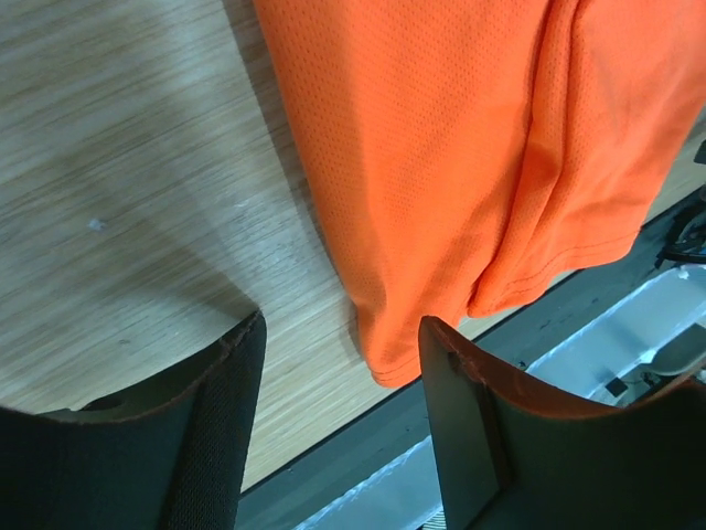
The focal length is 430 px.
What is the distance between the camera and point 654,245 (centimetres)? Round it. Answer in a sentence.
The camera's distance to point 654,245 comes out to 33 cm.
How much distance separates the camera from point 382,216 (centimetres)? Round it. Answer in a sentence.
Point 382,216 sits 13 cm from the camera.
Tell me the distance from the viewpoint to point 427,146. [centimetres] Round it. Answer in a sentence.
The range from the camera to point 427,146 is 13 cm.
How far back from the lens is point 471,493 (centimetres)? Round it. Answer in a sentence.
Judging by eye, point 471,493 is 9 cm from the camera.
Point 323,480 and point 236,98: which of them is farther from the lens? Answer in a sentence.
Of point 323,480 and point 236,98, the one sitting further away is point 323,480.
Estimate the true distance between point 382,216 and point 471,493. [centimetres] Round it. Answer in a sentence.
The actual distance between point 382,216 and point 471,493 is close to 8 cm.
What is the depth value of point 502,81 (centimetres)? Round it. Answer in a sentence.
In camera coordinates, point 502,81 has a depth of 12 cm.
